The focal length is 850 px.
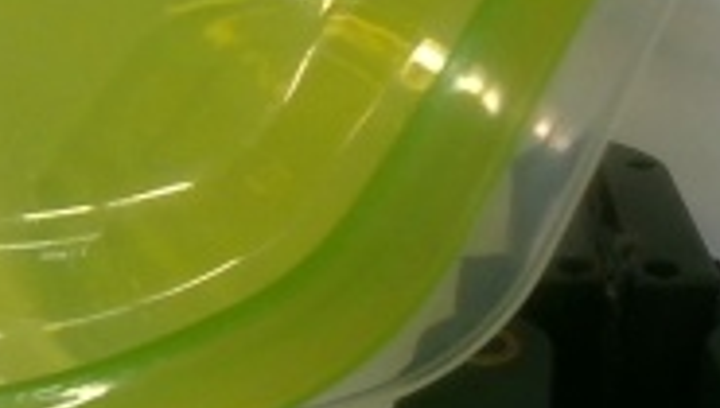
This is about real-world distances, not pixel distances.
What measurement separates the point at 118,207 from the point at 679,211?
0.240ft

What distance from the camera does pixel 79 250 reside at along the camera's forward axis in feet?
0.383

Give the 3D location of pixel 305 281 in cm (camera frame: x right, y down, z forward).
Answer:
(-0.6, 0.9, 10.2)

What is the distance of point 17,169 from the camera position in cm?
12.9

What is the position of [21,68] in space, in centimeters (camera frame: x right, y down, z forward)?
(-5.3, -2.2, 14.3)

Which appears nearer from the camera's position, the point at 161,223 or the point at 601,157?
the point at 601,157

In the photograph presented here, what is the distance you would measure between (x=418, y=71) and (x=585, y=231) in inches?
1.78

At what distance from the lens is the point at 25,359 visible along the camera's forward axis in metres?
0.109

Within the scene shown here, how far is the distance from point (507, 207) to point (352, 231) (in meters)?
0.020

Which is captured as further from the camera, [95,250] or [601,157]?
[95,250]

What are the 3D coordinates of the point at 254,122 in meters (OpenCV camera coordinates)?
(-0.014, -0.011, 0.121)

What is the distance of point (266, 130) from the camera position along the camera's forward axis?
12.0cm

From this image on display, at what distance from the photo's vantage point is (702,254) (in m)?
0.075

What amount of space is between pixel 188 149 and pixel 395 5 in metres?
0.038

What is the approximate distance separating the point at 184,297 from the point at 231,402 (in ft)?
0.051

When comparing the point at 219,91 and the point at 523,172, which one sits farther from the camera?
the point at 219,91

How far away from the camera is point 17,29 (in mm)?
150

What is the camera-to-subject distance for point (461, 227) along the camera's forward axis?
100mm

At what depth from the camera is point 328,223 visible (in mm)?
108

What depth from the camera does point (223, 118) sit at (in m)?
0.123

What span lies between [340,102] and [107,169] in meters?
0.033
